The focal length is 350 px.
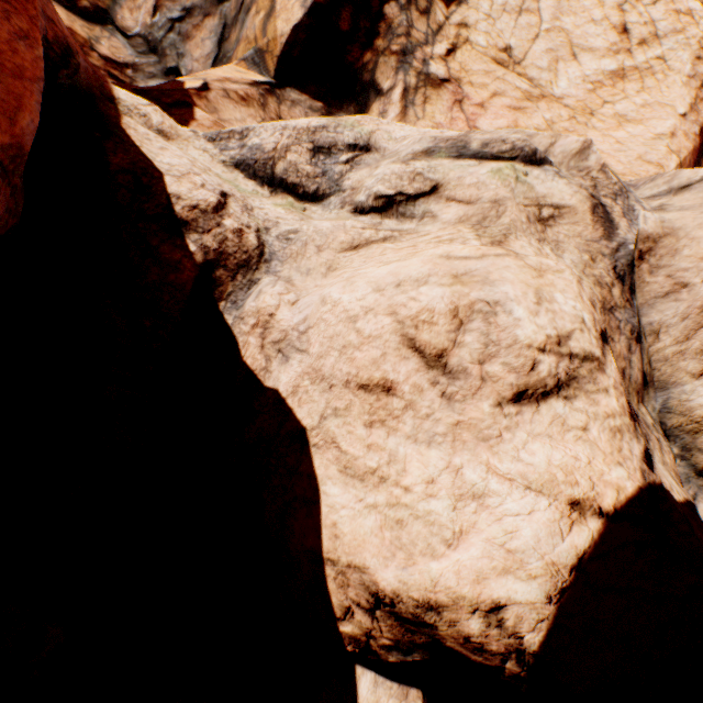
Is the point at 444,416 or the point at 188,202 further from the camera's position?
the point at 188,202

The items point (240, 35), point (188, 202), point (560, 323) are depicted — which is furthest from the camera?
point (240, 35)

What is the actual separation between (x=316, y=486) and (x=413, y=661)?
170cm

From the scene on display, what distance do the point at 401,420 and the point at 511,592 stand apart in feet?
3.95

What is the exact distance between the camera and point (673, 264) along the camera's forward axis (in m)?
3.59

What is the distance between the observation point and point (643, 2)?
1277 centimetres

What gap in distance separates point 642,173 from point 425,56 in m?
7.38

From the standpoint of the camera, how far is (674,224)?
370 cm

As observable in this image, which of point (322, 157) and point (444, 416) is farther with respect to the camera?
point (322, 157)

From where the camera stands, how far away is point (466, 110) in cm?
1068

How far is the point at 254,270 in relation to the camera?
14.1 feet

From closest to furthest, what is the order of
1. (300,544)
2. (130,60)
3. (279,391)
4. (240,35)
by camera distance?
(300,544)
(279,391)
(240,35)
(130,60)

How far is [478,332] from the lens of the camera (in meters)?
2.49

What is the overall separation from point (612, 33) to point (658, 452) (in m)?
16.8

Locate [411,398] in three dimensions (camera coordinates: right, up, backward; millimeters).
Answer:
(450, -351, -2645)

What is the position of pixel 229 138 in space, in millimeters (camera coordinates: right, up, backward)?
(-1874, 3253, -5379)

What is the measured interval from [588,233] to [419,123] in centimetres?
892

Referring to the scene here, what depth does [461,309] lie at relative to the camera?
2.55 metres

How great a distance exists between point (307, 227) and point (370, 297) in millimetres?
2012

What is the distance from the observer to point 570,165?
4.11 metres

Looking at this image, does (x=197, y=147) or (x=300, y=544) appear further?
(x=197, y=147)

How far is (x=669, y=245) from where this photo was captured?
12.0 feet

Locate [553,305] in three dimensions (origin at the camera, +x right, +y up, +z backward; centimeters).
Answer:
(141, 32, -245)
